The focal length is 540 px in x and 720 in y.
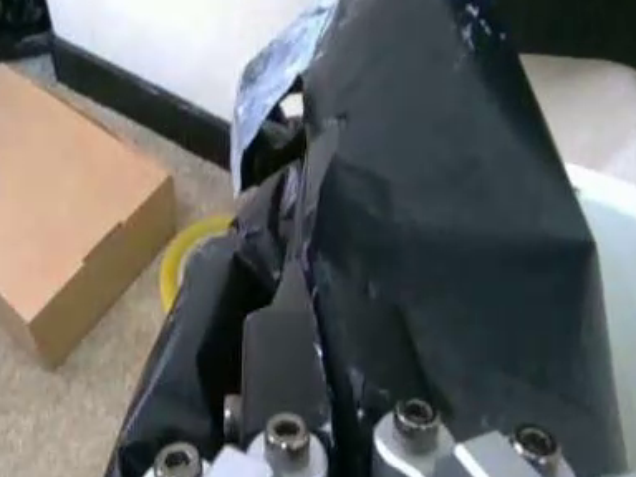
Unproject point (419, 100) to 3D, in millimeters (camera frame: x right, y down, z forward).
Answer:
(34, -35, 190)

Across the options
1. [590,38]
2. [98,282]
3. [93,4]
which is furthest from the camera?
[93,4]

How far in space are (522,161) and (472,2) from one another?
5.2cm

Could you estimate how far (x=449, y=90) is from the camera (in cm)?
19.3

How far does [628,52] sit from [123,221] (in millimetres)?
419

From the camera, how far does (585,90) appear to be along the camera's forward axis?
1.341 feet

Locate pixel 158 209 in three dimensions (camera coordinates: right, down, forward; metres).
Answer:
(-0.166, -0.023, 0.546)

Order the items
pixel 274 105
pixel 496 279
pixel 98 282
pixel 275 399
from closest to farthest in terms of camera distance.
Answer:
pixel 275 399
pixel 496 279
pixel 274 105
pixel 98 282

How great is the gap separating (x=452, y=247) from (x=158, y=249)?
17.57 inches

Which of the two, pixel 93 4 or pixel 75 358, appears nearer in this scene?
pixel 75 358

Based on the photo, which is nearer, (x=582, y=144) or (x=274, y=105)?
(x=274, y=105)

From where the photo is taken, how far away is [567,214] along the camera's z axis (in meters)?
0.187

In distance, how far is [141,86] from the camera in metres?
0.664

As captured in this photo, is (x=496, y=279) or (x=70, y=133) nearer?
(x=496, y=279)

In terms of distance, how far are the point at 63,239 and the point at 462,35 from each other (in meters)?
0.413

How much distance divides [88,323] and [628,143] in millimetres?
461

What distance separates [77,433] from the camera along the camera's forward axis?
0.436 meters

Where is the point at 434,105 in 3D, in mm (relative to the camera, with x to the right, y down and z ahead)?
(39, -34, 191)

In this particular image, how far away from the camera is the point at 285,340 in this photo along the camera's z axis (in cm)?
10.9

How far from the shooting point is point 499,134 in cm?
19.1

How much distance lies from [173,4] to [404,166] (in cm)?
47.4

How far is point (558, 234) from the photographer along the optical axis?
0.183 meters

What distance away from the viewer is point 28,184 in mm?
529
